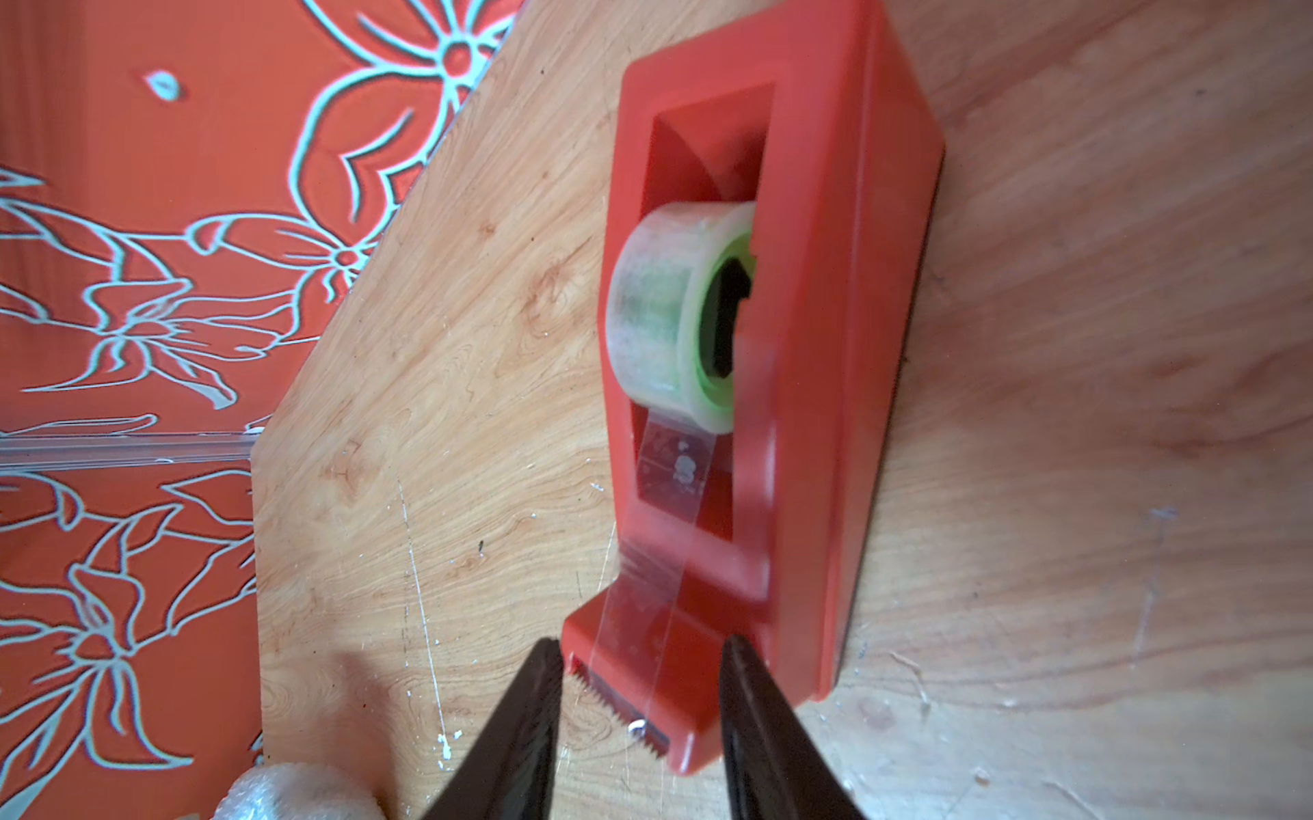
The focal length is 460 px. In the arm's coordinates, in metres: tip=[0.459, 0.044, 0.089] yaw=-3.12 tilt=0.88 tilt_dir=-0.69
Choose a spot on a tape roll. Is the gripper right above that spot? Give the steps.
Tape roll: at (660, 313)
Where the gripper would land: (673, 649)
Offset right in the picture ≈ 0.009 m (as if seen from straight overhead; perspective puts the point's pixel left of the landing spot)
Offset up in the picture ≈ 0.066 m
Picture right, in the arm's axes = (cos(yaw), sin(yaw)) = (cos(-3.12), sin(-3.12)) = (-1.000, -0.022)
Picture up, in the arm's axes = (-sin(yaw), cos(yaw)) = (0.022, -1.000)
Move = offset right × picture right + offset up × picture up = 0.009 × (-1.000, -0.022) + 0.066 × (0.022, -1.000) = (-0.008, -0.066) m
New position = tip + move = (0.459, 0.044) + (-0.008, -0.066) = (0.451, -0.022) m
Distance to move = √((-0.008)² + (-0.066)²) = 0.066 m
Lined up (within 0.02 m)? 0.066 ≥ 0.02, so no
